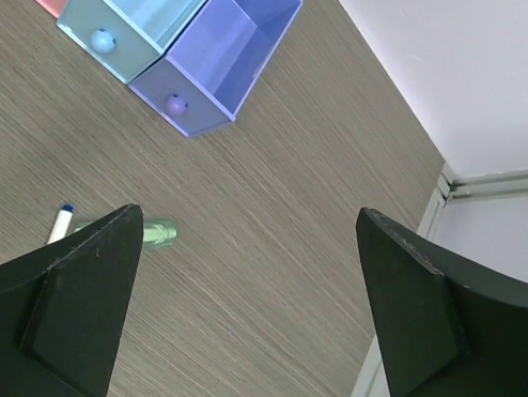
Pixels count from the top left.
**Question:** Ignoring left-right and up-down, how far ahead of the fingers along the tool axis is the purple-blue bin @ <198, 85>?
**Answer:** 17 centimeters along the approach axis.

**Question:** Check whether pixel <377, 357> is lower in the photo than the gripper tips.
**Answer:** Yes.

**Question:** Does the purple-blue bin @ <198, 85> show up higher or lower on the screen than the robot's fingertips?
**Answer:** In the camera image, the purple-blue bin @ <198, 85> appears higher than the robot's fingertips.

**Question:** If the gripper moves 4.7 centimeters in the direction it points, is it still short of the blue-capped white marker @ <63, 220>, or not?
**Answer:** yes

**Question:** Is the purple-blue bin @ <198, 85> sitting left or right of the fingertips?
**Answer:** The purple-blue bin @ <198, 85>? left.

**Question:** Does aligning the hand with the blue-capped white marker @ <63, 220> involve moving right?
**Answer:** no

